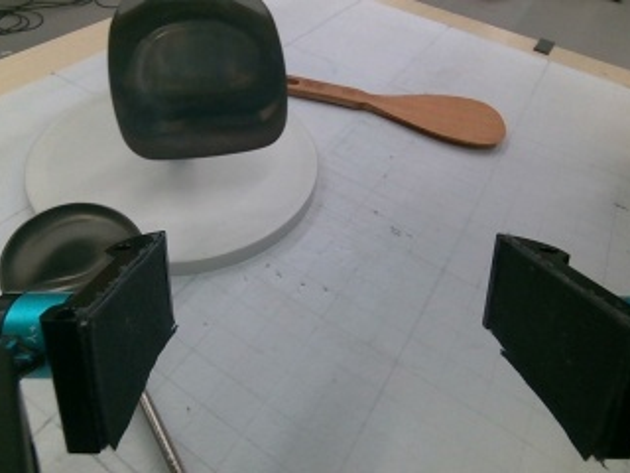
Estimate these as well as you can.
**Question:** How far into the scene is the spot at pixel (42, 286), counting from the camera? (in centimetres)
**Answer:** 20.0 centimetres.

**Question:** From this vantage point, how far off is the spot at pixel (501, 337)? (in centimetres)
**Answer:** 10.0 centimetres.

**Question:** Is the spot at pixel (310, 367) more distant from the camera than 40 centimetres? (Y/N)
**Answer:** N.

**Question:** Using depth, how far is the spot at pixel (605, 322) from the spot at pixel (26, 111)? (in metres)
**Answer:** 0.406 metres.

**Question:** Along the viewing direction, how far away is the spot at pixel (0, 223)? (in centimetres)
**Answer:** 26.0 centimetres.

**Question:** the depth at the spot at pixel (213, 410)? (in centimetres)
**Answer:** 20.7 centimetres.

